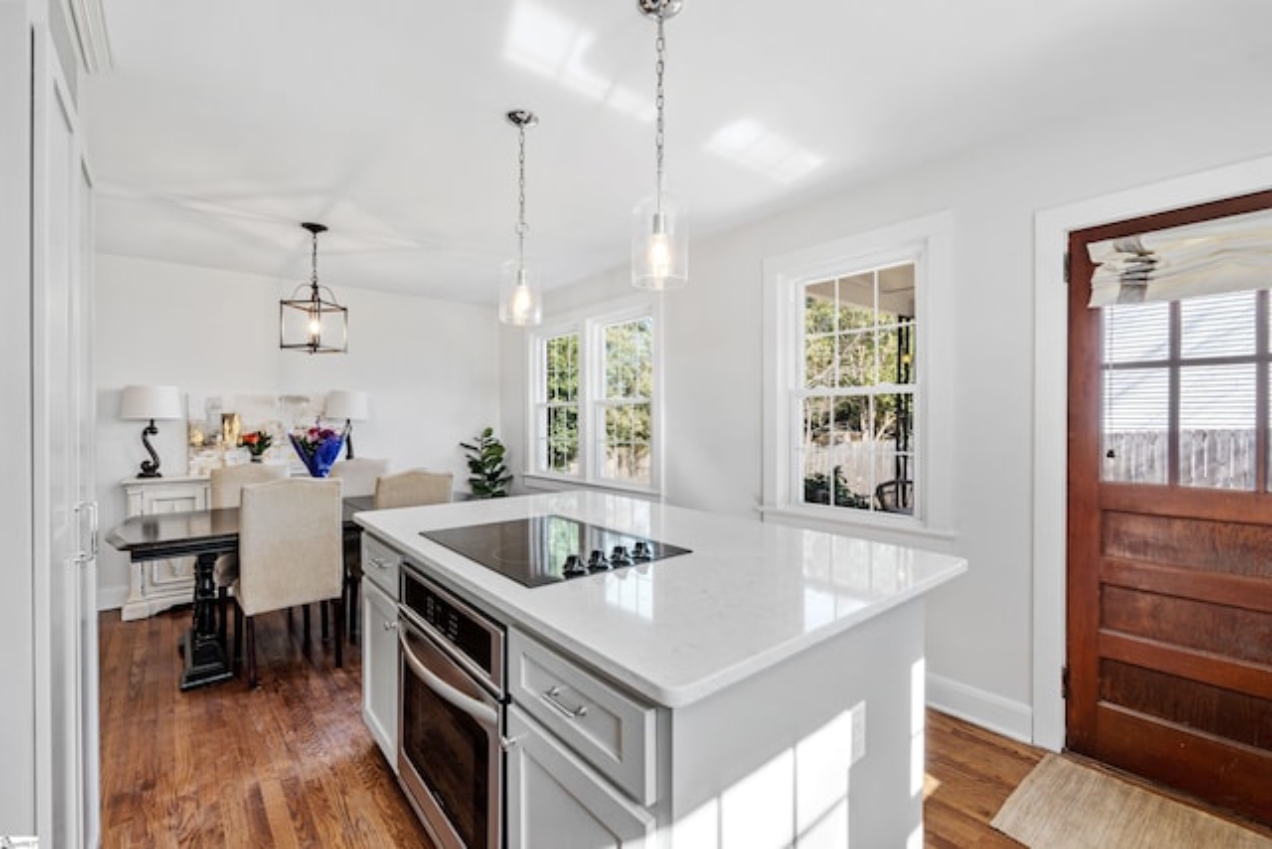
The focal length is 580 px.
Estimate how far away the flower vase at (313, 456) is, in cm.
367.6
